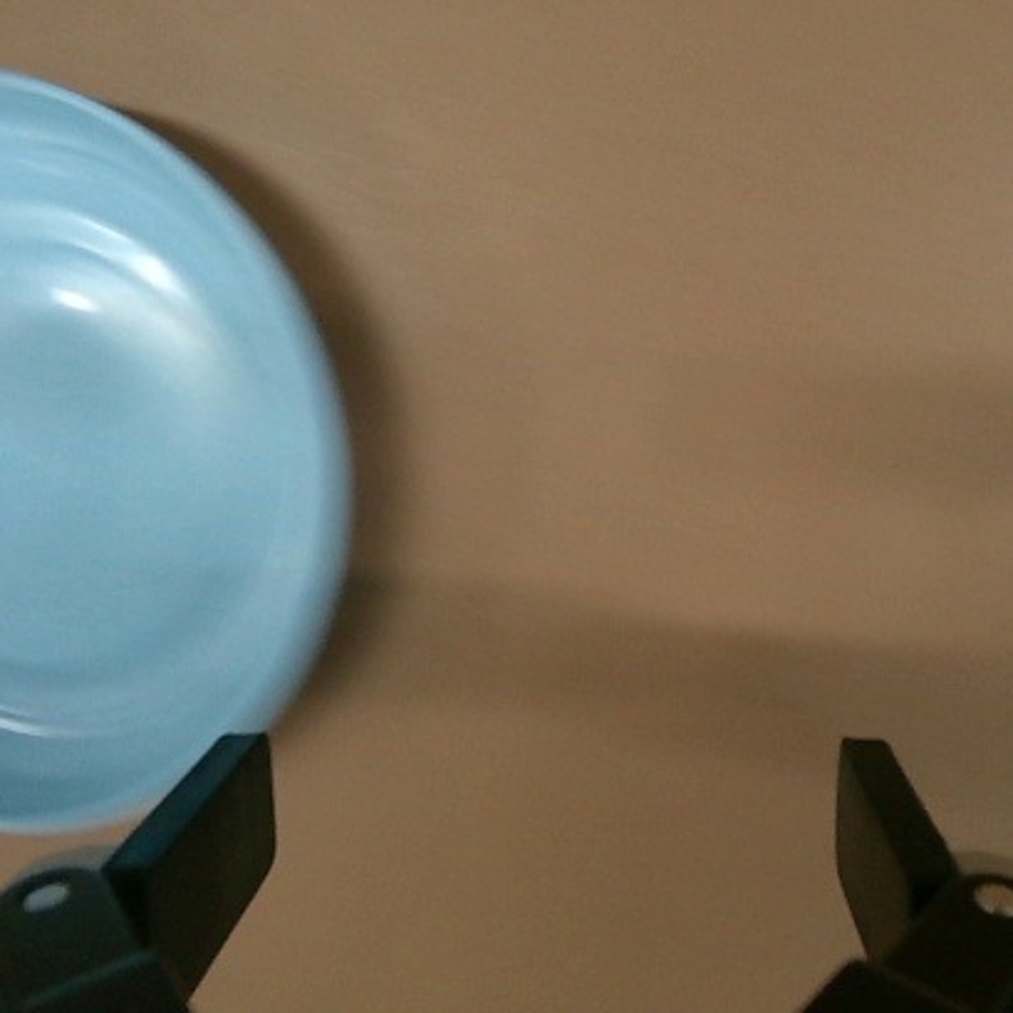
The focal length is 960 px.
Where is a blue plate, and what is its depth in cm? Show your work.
Location: (80, 449)
Edge pixels: (81, 97), (81, 823)
Size in pixels = 823 − 97 = 726 px
Real size ≈ 18.8 cm
Depth = focal length × real size / size in pixels = 960 × 18.8 / 726 = 24.9 cm
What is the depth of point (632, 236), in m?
0.245
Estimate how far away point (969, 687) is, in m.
0.250
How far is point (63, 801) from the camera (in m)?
0.260
